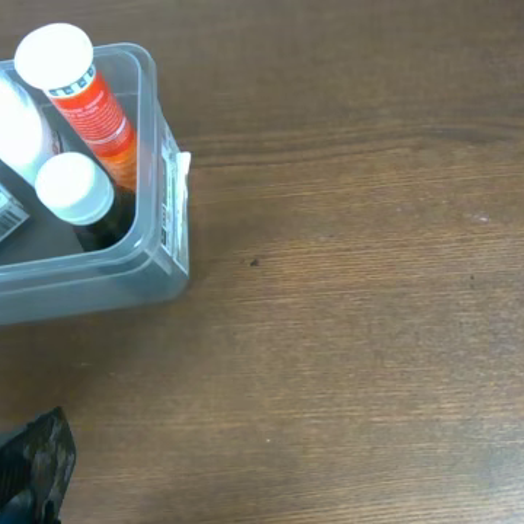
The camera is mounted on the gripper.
Is the white cap at (74,188) under 20 millimetres wide? (Y/N) N
what sideways direction should the white cap at (74,188) move in to be centred in the image horizontally? right
